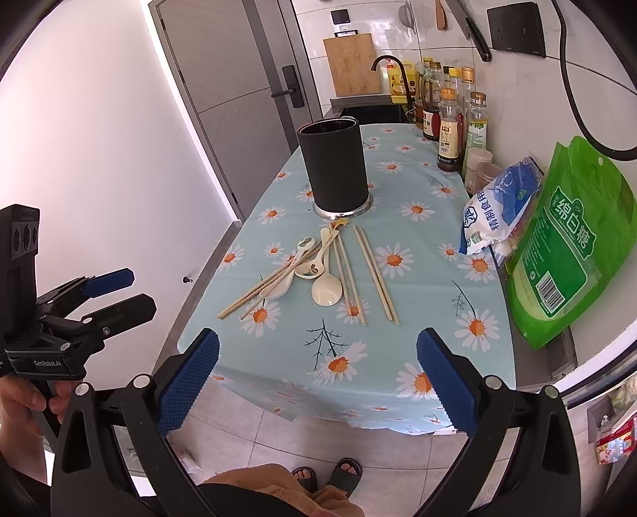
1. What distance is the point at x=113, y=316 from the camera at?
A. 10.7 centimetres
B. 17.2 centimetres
A.
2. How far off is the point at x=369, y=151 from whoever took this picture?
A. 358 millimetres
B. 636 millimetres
B.
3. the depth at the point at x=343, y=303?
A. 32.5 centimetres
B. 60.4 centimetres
A.
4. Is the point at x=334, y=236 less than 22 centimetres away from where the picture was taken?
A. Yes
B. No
B.
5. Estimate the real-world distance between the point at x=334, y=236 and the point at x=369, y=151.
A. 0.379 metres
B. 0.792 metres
A.
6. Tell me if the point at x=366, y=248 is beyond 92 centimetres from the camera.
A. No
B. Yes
A.
